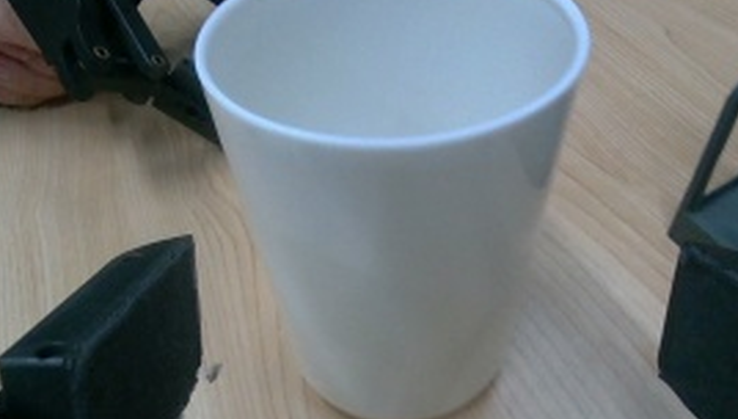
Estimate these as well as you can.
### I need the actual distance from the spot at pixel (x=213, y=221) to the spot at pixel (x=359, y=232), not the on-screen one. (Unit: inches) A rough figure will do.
Measured point to point, the spot at pixel (x=213, y=221) and the spot at pixel (x=359, y=232) are 5 inches apart.

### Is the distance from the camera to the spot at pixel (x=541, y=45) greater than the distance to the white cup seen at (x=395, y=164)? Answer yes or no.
yes

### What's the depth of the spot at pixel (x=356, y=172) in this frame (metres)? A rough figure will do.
From where the picture was taken, the spot at pixel (x=356, y=172) is about 0.09 metres away.

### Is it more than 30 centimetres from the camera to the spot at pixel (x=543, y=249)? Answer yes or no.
no

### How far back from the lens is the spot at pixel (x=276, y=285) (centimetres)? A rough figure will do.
Looking through the camera, the spot at pixel (x=276, y=285) is about 14 centimetres away.

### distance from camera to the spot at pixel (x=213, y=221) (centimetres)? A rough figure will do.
The estimated depth of the spot at pixel (x=213, y=221) from the camera is 23 centimetres.

